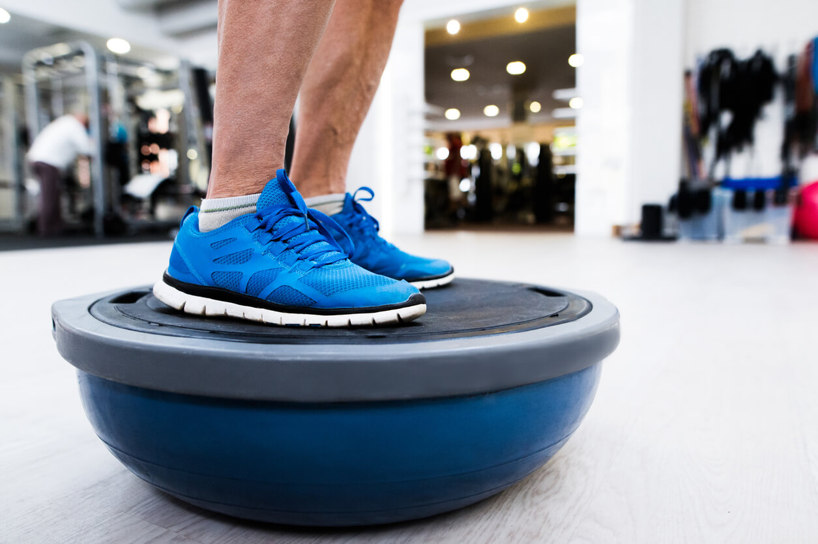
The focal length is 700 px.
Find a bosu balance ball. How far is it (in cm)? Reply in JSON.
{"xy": [339, 402], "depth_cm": 67.2}
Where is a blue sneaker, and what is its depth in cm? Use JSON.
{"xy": [279, 268], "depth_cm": 85.1}
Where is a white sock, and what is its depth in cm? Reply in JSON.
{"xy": [224, 210], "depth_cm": 89.6}
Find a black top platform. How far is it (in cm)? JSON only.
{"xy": [343, 356], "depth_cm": 66.0}
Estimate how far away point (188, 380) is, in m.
0.688
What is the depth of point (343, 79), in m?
1.199
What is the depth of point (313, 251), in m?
0.871
